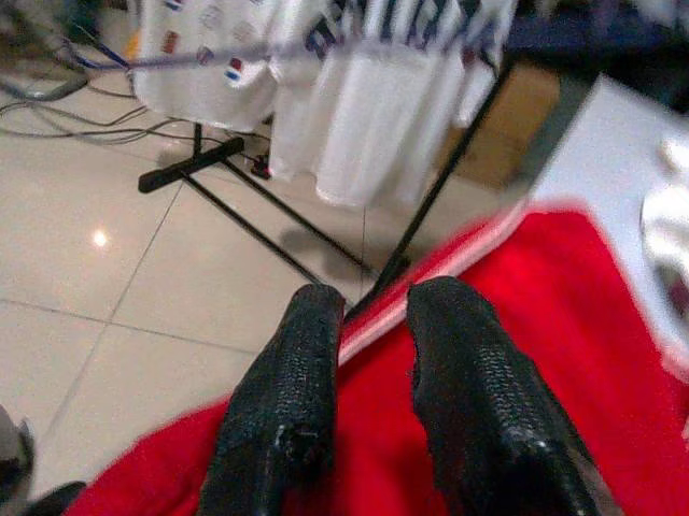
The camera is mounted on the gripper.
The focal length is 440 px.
Question: Camera-to-spot at pixel column 480, row 249 range in centimeters? Answer in JSON.
Answer: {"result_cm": 21.9}

Question: The spot at pixel column 676, row 245 is less than 15cm from camera, true? Answer in JSON.
Answer: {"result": false}

Question: Need the closer of the spot at pixel column 520, row 286 and the spot at pixel column 380, row 83 to the camera. Answer in JSON.
Answer: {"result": "spot at pixel column 520, row 286"}

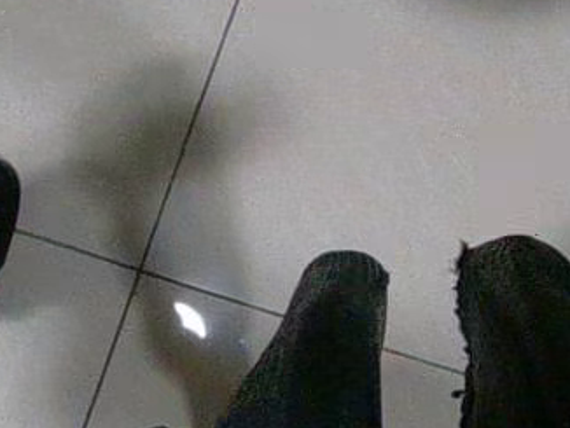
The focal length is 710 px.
Question: Camera-to-spot at pixel column 289, row 93 range in centimeters? Answer in JSON.
Answer: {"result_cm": 65.3}

Question: The spot at pixel column 504, row 269 is less than 10cm from camera, true? Answer in JSON.
Answer: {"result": true}

Question: Need the closer of the spot at pixel column 83, row 301 and the spot at pixel column 324, row 292 to the camera. Answer in JSON.
Answer: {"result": "spot at pixel column 324, row 292"}

